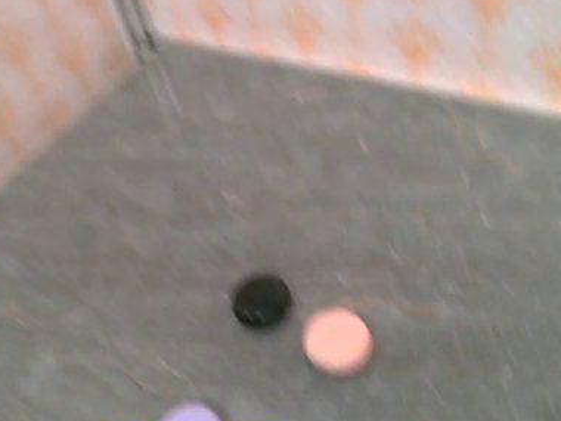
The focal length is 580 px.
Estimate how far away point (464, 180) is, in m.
0.512
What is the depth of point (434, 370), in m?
0.409
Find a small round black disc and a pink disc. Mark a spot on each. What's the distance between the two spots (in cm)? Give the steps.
Small round black disc: at (262, 303), depth ≈ 46.5 cm
Pink disc: at (337, 340), depth ≈ 42.4 cm
Difference in the image plane ≈ 5.6 cm
Depth difference = 46.5 - 42.4 = 4.1 cm
Straight-line distance = √(difference in the image plane² + depth difference²) = √(5.6² + 4.1²) = 6.9 cm
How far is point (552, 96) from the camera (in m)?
0.547
